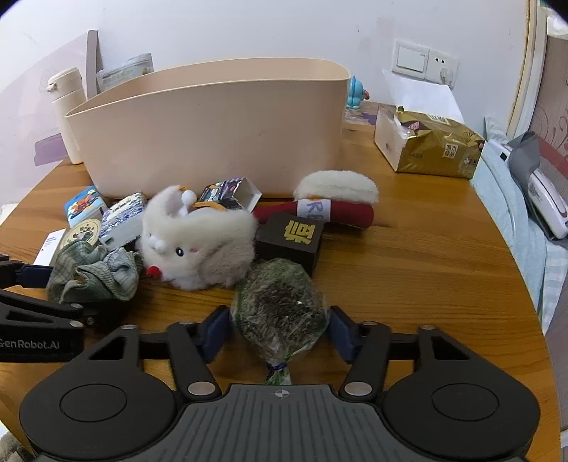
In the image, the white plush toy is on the left.
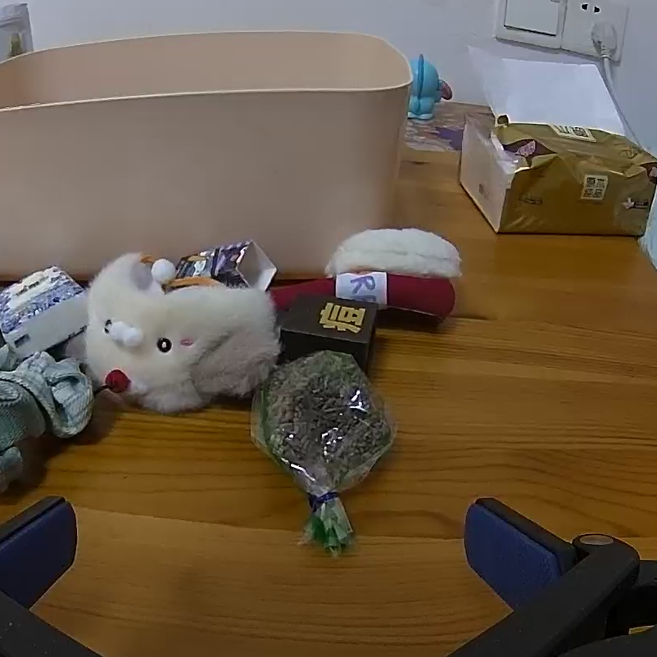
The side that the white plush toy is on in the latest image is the left.
